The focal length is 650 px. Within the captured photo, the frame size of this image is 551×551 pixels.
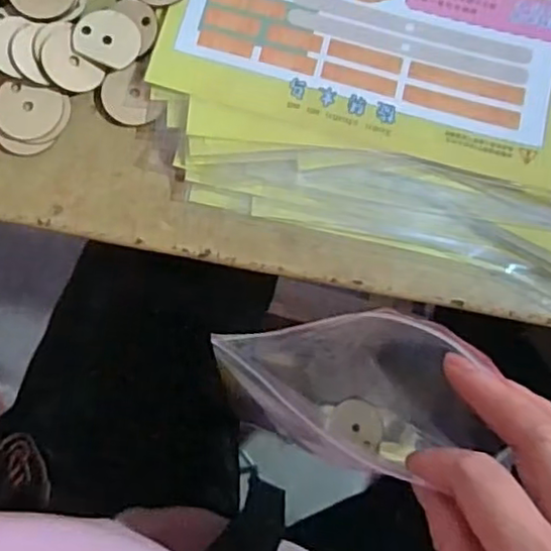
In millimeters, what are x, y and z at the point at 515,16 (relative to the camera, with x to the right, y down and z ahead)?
(127, -140, 345)

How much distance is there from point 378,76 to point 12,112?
0.627 feet

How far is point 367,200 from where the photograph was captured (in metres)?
0.340

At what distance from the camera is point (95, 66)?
0.321 meters

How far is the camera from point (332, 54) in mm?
335

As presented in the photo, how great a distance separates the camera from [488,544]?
26.3cm

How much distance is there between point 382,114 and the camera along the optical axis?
1.097 ft

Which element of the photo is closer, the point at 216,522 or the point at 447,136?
the point at 447,136

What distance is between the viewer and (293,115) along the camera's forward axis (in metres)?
0.329

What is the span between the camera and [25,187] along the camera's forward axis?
32.0 centimetres

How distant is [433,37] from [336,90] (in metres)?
0.060

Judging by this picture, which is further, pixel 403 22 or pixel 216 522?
pixel 216 522

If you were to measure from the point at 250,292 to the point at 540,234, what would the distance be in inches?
8.34

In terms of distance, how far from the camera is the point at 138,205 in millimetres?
330

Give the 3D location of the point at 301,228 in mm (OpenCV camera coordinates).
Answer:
(12, -27, 339)

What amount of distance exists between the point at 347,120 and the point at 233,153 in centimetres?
6.1

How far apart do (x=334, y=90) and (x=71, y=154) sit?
0.465ft

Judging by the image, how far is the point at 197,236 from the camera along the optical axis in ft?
1.093

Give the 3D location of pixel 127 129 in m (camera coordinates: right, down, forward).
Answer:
(-0.079, -0.078, 0.331)

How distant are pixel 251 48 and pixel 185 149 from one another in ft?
0.212
